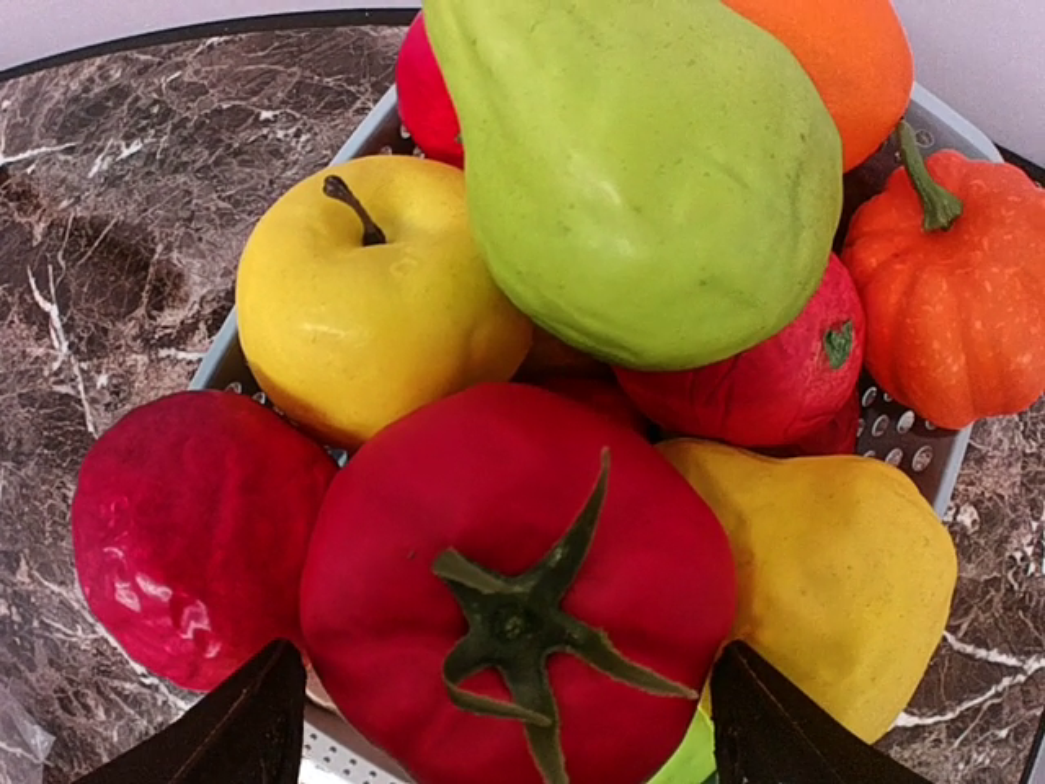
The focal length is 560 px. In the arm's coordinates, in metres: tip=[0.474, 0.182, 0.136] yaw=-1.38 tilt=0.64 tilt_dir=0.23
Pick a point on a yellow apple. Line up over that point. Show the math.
Yellow apple: at (368, 294)
Going straight down, the gripper lands at: (509, 677)
Offset right in the picture: about -0.027 m
Offset up in the picture: about 0.072 m
Picture right, in the arm's axes = (cos(yaw), sin(yaw)) = (cos(-1.38), sin(-1.38)) = (0.190, -0.982)
Picture up, in the arm's axes = (-sin(yaw), cos(yaw)) = (0.982, 0.190)
Move = offset right * picture right + offset up * picture up = -0.027 * (0.190, -0.982) + 0.072 * (0.982, 0.190) = (0.066, 0.040) m
Goal = tip + move = (0.474, 0.182) + (0.066, 0.040) = (0.540, 0.222) m
Length of the move = sqrt(0.066^2 + 0.040^2) = 0.077 m
Lined up to begin with (within 0.02 m)? 0.077 >= 0.02, so no
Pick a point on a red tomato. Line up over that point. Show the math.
Red tomato: at (515, 588)
Going straight down, the gripper lands at: (509, 677)
Offset right in the picture: about 0.002 m
Offset up in the picture: about 0.021 m
Picture right, in the arm's axes = (cos(yaw), sin(yaw)) = (cos(-1.38), sin(-1.38)) = (0.190, -0.982)
Picture up, in the arm's axes = (-sin(yaw), cos(yaw)) = (0.982, 0.190)
Move = offset right * picture right + offset up * picture up = 0.002 * (0.190, -0.982) + 0.021 * (0.982, 0.190) = (0.021, 0.002) m
Goal = tip + move = (0.474, 0.182) + (0.021, 0.002) = (0.495, 0.184) m
Length of the move = sqrt(0.021^2 + 0.002^2) = 0.021 m
Lined up to begin with (within 0.02 m)? 0.021 >= 0.02, so no
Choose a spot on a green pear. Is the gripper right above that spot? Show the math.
Green pear: at (653, 164)
Going straight down, the gripper lands at: (509, 677)
Offset right in the picture: about 0.021 m
Offset up in the picture: about 0.075 m
Picture right, in the arm's axes = (cos(yaw), sin(yaw)) = (cos(-1.38), sin(-1.38)) = (0.190, -0.982)
Picture up, in the arm's axes = (-sin(yaw), cos(yaw)) = (0.982, 0.190)
Move = offset right * picture right + offset up * picture up = 0.021 * (0.190, -0.982) + 0.075 * (0.982, 0.190) = (0.078, -0.006) m
Goal = tip + move = (0.474, 0.182) + (0.078, -0.006) = (0.552, 0.176) m
Length of the move = sqrt(0.078^2 + (-0.006)^2) = 0.078 m
Lined up (within 0.02 m)? 0.078 >= 0.02, so no
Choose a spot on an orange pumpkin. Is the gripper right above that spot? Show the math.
Orange pumpkin: at (956, 311)
Going straight down, the gripper lands at: (509, 677)
Offset right in the picture: about 0.108 m
Offset up in the picture: about 0.072 m
Picture right, in the arm's axes = (cos(yaw), sin(yaw)) = (cos(-1.38), sin(-1.38)) = (0.190, -0.982)
Picture up, in the arm's axes = (-sin(yaw), cos(yaw)) = (0.982, 0.190)
Move = offset right * picture right + offset up * picture up = 0.108 * (0.190, -0.982) + 0.072 * (0.982, 0.190) = (0.091, -0.092) m
Goal = tip + move = (0.474, 0.182) + (0.091, -0.092) = (0.565, 0.090) m
Length of the move = sqrt(0.091^2 + (-0.092)^2) = 0.129 m
Lined up (within 0.02 m)? 0.129 >= 0.02, so no
